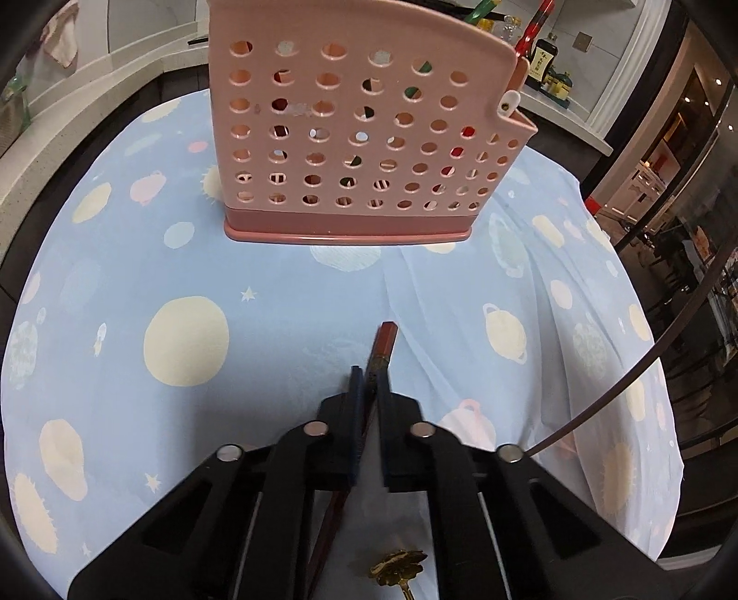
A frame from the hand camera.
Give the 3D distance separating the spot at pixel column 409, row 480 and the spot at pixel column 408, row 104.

14.4 centimetres.

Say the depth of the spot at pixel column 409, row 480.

6.7 centimetres.

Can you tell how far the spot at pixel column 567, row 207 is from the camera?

30.8 centimetres.

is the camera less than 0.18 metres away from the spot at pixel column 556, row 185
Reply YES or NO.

NO.

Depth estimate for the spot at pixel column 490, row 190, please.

17.5 centimetres.

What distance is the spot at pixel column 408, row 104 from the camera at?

10.6 centimetres.

